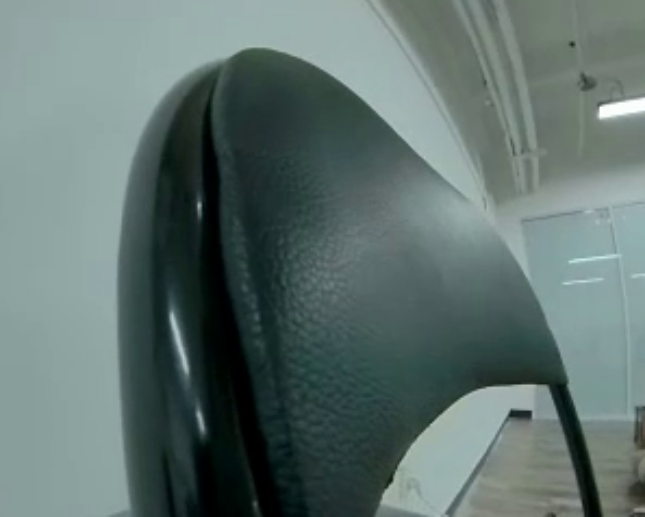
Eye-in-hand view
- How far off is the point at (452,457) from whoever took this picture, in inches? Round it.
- Approximately 37 inches
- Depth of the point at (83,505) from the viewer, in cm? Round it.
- Approximately 18 centimetres
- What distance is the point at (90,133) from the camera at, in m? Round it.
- Approximately 0.26 metres
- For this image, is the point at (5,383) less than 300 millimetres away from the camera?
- Yes
